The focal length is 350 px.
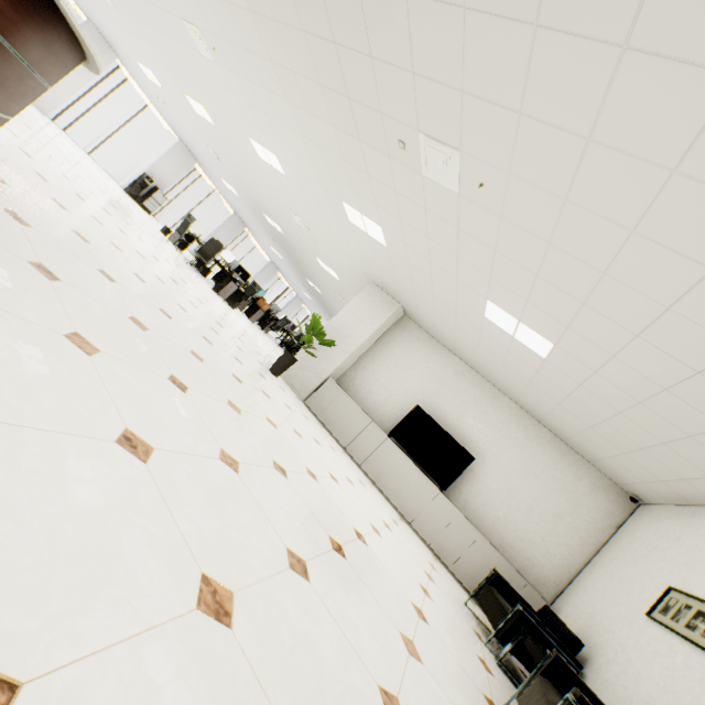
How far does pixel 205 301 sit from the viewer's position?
7.52 metres

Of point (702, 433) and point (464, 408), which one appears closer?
point (702, 433)

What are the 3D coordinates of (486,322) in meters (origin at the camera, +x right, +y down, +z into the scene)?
(1.96, -0.44, 5.16)

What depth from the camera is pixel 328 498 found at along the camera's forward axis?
342 centimetres

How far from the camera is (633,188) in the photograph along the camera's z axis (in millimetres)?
2197

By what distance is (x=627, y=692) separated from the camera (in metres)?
3.11

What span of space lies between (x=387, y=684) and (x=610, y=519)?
585 cm

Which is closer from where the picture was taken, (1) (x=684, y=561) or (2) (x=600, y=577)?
(1) (x=684, y=561)

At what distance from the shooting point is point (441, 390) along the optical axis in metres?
7.25

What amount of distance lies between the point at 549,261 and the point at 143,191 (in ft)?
53.0

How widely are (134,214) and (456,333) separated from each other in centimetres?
943

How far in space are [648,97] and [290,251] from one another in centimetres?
1287

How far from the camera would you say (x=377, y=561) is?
10.2 ft

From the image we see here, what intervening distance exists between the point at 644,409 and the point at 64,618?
4829 millimetres

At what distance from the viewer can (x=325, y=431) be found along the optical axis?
685cm

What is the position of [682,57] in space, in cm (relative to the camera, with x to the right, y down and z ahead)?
(151, -135, 161)

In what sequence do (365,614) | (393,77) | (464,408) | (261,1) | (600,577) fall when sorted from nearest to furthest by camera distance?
(365,614)
(393,77)
(261,1)
(600,577)
(464,408)

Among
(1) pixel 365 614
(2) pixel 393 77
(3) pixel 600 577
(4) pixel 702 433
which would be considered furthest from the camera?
(3) pixel 600 577

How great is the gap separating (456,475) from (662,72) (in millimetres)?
5870

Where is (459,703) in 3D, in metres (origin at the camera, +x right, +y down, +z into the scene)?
(0.67, 2.20, 2.21)

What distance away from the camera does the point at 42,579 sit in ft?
2.82

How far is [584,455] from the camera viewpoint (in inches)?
239

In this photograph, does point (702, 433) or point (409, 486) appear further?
point (409, 486)
